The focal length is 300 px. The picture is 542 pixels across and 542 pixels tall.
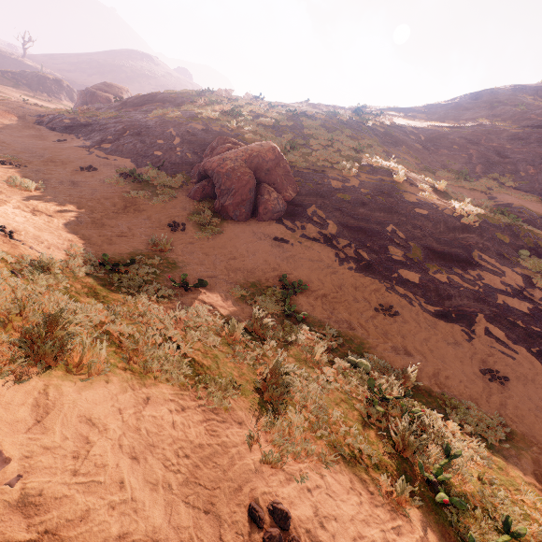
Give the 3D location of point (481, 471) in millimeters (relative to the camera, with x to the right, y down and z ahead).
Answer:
(3123, 2981, 4470)

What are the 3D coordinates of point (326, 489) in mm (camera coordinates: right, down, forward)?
(620, 2451, 3315)

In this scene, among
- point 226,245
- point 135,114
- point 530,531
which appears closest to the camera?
point 530,531

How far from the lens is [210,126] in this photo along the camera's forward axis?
16768mm

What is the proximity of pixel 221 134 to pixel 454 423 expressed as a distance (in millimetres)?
15945

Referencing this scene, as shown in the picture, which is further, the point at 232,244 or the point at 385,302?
the point at 232,244

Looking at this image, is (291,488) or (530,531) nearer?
(291,488)

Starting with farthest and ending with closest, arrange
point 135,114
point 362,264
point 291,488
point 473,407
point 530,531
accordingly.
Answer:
point 135,114
point 362,264
point 473,407
point 530,531
point 291,488

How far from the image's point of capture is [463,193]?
1576 cm

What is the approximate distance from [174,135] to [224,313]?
12981 millimetres

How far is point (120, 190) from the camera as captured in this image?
11.3 meters

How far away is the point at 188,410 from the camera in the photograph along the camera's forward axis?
3431 millimetres

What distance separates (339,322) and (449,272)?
520cm

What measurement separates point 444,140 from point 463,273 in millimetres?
16905

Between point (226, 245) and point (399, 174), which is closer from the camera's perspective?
point (226, 245)

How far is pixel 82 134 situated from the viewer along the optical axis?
1752 centimetres

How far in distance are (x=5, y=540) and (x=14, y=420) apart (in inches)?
35.2

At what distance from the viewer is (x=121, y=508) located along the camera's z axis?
7.23 ft

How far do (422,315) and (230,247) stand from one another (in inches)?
237

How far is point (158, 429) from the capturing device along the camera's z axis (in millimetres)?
3024

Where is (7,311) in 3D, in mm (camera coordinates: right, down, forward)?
(-2962, 457, 3246)

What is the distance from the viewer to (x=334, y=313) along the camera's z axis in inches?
300

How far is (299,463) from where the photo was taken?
11.3 feet
